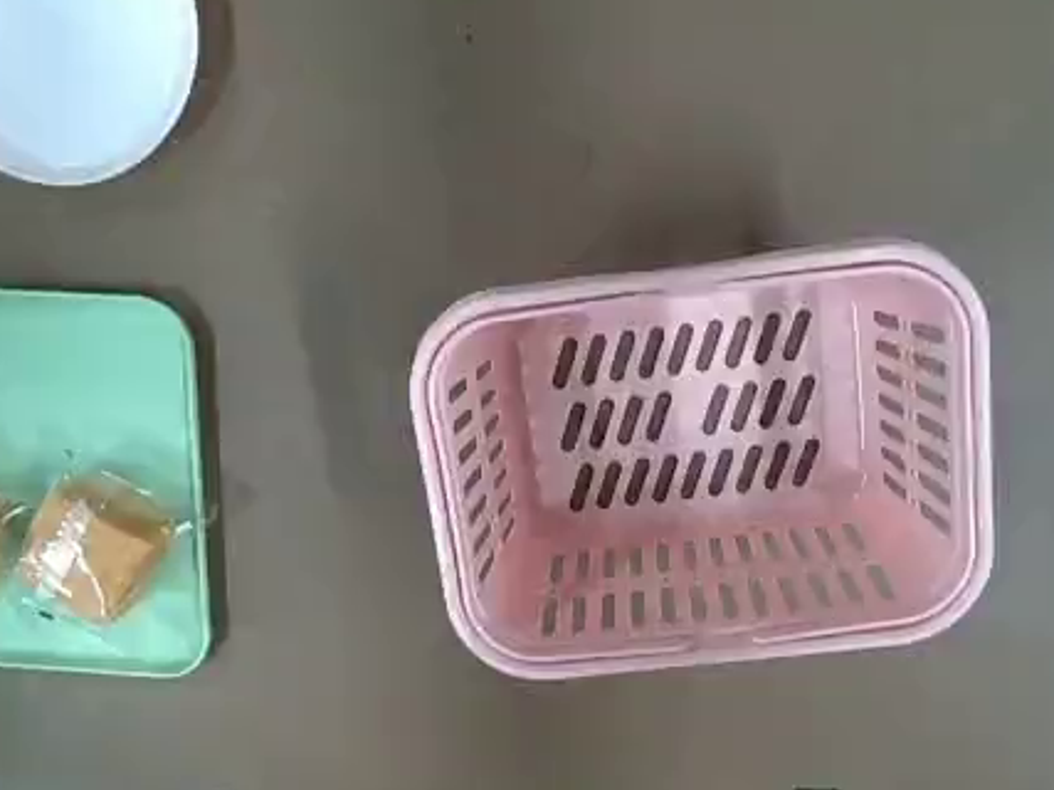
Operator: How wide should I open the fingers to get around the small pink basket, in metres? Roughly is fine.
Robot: 0.27 m
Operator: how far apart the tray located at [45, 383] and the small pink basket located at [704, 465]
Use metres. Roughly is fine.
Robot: 0.44 m
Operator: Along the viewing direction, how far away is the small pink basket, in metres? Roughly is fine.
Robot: 0.62 m
